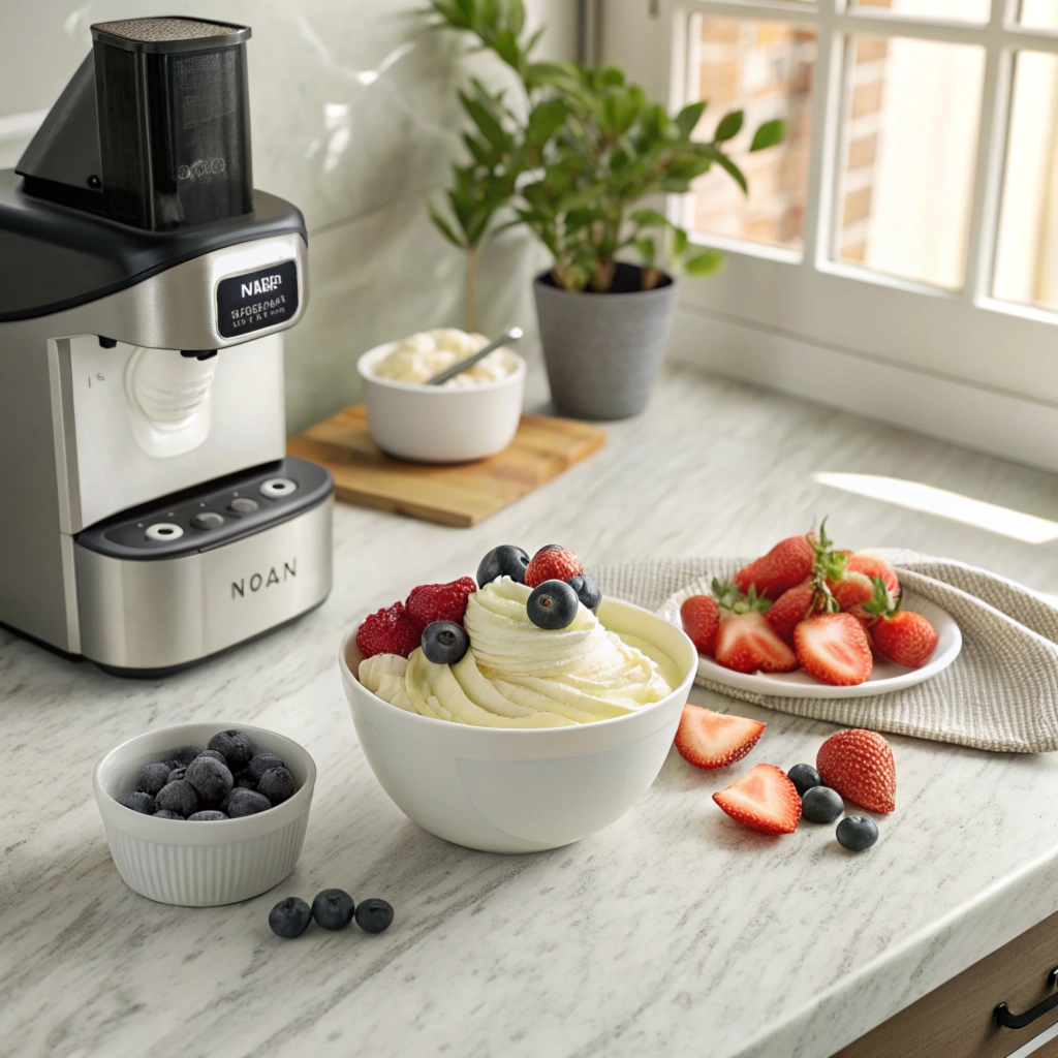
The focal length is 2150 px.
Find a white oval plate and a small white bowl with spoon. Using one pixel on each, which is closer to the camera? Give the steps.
White oval plate: at (819, 690), depth: about 108.1 cm
Small white bowl with spoon: at (445, 405), depth: about 138.1 cm
Comparison: 108.1 < 138.1
Closer: white oval plate
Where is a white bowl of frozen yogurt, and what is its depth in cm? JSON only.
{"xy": [523, 720], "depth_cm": 93.9}
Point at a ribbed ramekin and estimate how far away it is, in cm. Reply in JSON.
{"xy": [203, 844], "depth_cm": 92.6}
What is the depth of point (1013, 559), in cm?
129.6
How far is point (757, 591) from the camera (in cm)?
115.4
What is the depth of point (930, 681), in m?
1.109
